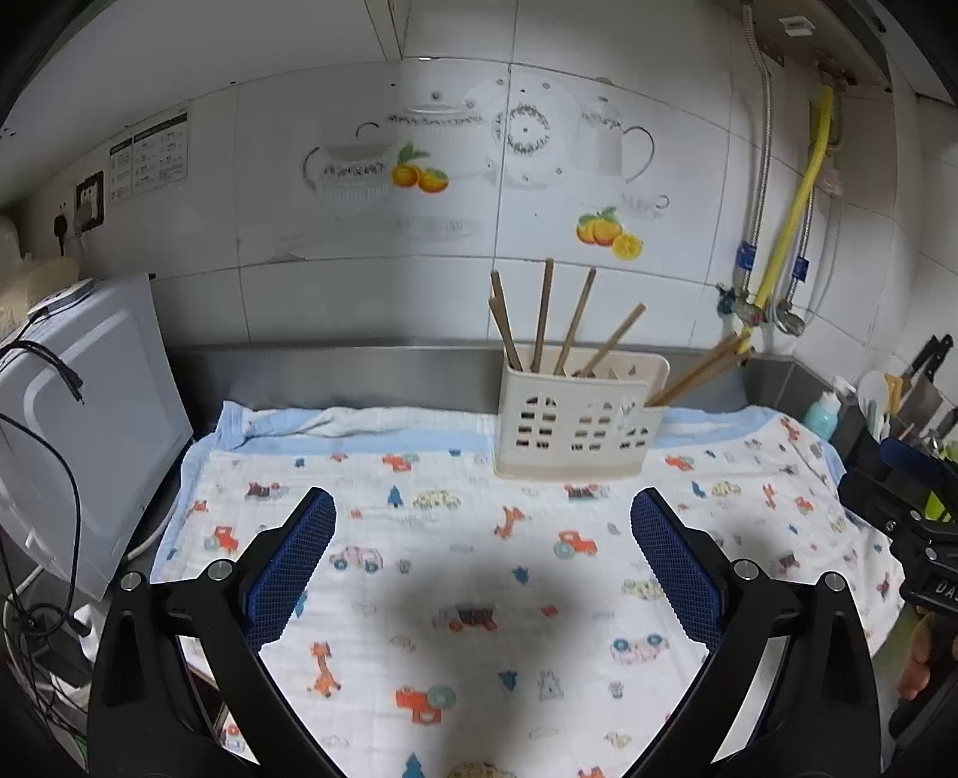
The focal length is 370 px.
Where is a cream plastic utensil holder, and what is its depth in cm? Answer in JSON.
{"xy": [560, 428], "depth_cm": 38.6}
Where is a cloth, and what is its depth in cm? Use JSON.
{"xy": [477, 622], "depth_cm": 26.8}
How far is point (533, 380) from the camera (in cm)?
35.4
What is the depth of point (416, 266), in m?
0.424
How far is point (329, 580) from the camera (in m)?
0.284
